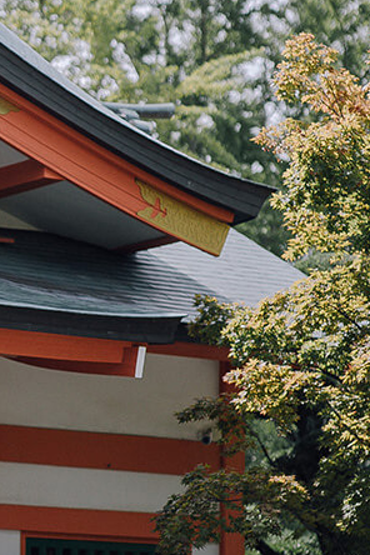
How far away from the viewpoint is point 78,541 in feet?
47.6

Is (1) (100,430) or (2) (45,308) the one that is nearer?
(2) (45,308)

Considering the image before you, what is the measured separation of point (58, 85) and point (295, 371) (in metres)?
3.02

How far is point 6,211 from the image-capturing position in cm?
1478

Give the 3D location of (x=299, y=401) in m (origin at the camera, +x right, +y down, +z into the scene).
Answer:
(0.94, 1.02, 13.55)

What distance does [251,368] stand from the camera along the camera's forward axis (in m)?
13.4

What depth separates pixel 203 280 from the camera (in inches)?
639

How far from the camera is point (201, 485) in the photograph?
13893 mm

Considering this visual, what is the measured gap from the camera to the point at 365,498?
510 inches

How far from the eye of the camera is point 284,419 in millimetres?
13693

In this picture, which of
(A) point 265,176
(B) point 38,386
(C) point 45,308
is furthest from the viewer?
(A) point 265,176

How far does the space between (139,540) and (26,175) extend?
11.5ft

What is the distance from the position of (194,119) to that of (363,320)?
72.3 feet

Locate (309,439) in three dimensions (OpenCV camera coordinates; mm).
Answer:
(1345, 1747, 17857)

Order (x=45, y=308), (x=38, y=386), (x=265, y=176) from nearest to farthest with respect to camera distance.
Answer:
(x=45, y=308)
(x=38, y=386)
(x=265, y=176)

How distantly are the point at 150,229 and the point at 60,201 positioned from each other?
2.78 ft

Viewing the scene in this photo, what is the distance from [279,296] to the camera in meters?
13.6

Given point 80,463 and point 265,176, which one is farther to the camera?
point 265,176

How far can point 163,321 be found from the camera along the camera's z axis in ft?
41.4

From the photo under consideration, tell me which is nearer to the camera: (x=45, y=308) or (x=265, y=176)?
(x=45, y=308)

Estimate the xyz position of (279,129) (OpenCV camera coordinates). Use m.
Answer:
(0.76, -1.18, 13.45)

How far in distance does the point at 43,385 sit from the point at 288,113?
22.5 meters

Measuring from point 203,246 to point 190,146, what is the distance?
20.3 metres
